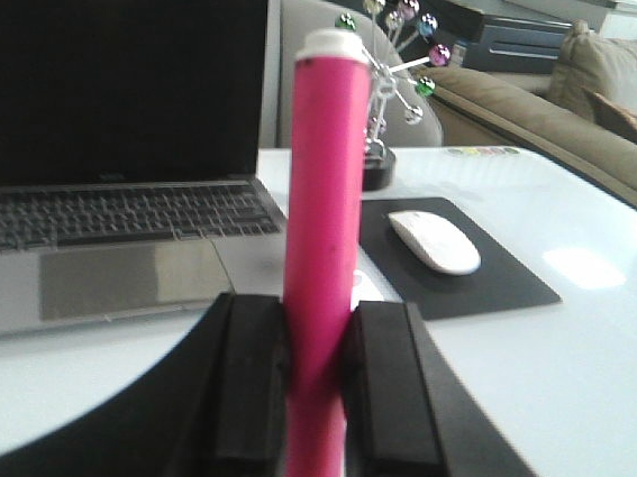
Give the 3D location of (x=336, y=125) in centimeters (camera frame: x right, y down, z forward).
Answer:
(0.3, -2.1, 10.0)

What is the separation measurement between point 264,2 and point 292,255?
1.659ft

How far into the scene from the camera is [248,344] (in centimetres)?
9.8

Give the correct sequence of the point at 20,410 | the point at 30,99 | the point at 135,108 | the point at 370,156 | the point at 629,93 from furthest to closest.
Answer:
the point at 629,93, the point at 370,156, the point at 135,108, the point at 30,99, the point at 20,410

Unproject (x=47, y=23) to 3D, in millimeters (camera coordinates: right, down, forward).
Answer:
(-236, -188, 477)

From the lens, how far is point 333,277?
10.8 cm

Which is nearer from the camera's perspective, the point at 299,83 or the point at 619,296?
the point at 299,83

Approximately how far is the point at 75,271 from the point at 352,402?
38.0 centimetres

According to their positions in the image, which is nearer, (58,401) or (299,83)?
(299,83)

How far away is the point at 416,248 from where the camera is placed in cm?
53.6

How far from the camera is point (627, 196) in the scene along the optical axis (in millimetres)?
1150

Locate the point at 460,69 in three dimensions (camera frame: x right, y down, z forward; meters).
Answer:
(0.423, -0.507, 1.635)

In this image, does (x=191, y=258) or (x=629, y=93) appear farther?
(x=629, y=93)

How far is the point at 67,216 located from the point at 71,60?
0.467ft

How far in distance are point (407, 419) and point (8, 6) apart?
51.8 centimetres

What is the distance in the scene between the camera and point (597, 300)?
546mm

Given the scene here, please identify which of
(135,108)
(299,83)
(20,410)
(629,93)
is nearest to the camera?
(299,83)

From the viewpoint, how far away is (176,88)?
546mm

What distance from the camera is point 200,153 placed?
584mm

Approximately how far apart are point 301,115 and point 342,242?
0.084ft

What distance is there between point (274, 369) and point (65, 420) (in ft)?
0.93

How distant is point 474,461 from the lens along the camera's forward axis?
0.07 metres

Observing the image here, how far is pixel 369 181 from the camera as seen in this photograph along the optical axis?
657 millimetres
